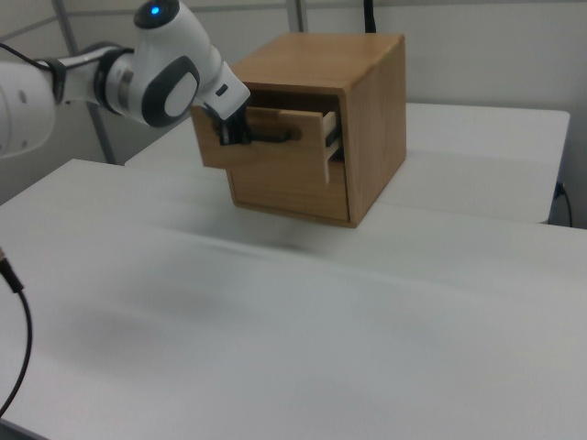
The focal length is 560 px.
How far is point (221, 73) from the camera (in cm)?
89.8
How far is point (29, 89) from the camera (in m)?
0.619
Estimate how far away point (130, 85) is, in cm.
79.8
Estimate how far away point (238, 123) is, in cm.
102.5
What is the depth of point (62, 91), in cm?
78.8
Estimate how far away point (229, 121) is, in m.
0.999
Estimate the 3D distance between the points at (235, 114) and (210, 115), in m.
0.053
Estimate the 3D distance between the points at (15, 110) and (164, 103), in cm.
23.2
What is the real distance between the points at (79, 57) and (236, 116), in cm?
28.6
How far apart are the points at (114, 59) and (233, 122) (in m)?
0.254
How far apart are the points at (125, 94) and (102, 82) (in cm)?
4.8
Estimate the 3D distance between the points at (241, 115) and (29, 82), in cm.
47.5
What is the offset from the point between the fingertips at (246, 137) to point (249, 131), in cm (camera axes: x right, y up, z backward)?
0.6, 1.0, 0.3
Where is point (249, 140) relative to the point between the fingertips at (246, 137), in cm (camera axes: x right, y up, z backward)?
0.9, -1.0, 1.6
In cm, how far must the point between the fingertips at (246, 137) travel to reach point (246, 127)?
2.2
